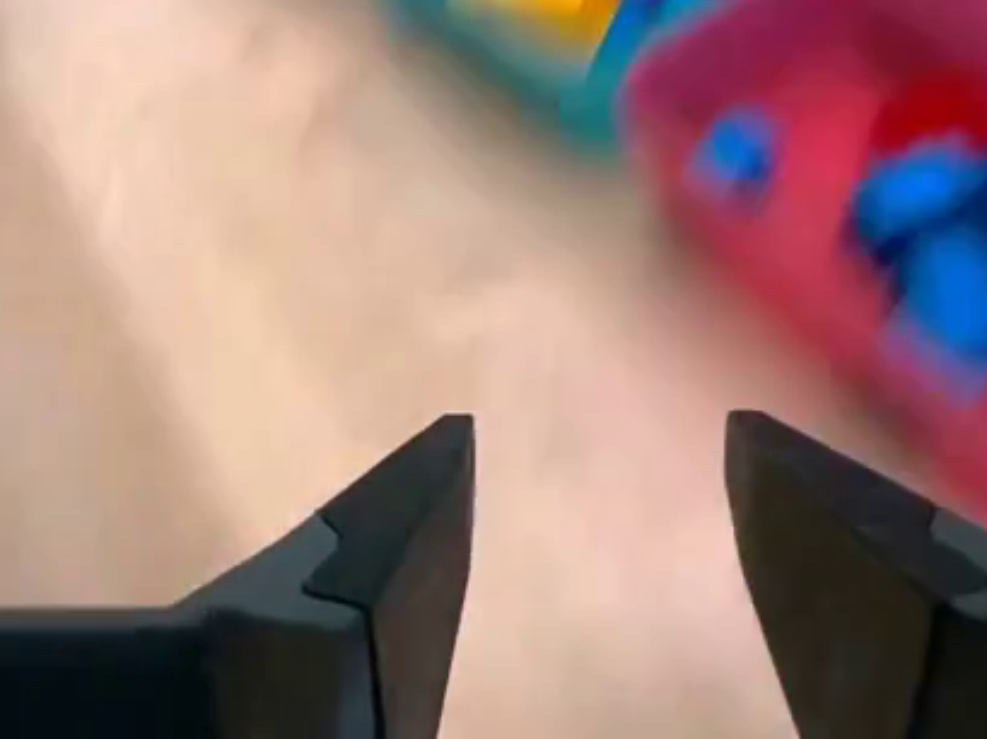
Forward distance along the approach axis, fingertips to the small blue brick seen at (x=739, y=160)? approximately 16.6 centimeters
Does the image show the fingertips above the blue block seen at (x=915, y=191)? no
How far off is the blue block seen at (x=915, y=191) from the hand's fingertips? approximately 18.7 centimeters
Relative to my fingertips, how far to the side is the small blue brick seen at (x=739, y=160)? right by 6.0 centimeters
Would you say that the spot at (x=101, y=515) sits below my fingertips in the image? yes
